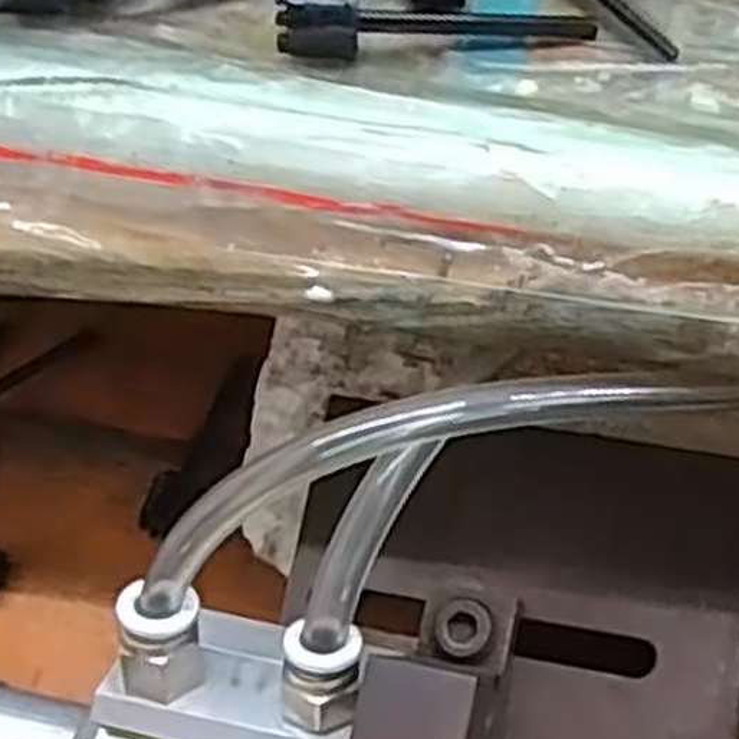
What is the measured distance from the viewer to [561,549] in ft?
0.844

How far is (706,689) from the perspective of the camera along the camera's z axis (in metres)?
0.242

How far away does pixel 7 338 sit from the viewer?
0.374 meters

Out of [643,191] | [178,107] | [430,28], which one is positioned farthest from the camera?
[430,28]

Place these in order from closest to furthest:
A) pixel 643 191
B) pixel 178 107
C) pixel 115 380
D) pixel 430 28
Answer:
pixel 643 191
pixel 178 107
pixel 430 28
pixel 115 380

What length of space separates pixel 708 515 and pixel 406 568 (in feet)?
0.236

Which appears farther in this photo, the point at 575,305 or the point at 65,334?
the point at 65,334

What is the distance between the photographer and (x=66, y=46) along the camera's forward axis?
0.223m

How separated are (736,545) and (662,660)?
32 mm

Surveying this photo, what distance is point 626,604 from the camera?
250mm

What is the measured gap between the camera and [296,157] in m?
0.198

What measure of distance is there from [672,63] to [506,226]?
58mm

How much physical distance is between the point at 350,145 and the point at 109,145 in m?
0.045

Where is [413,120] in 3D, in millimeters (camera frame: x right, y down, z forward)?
(8, -43, 194)

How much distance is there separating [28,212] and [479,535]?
0.123m

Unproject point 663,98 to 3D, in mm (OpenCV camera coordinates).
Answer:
(56, -52, 208)

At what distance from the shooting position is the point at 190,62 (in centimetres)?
21.3

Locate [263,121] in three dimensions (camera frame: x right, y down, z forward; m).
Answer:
(-0.018, -0.044, 0.201)

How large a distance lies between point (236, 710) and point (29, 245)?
0.095 metres

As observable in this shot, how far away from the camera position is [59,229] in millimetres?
213

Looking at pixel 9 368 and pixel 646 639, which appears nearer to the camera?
pixel 646 639

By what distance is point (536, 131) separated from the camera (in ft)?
0.621

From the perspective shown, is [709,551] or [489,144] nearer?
[489,144]
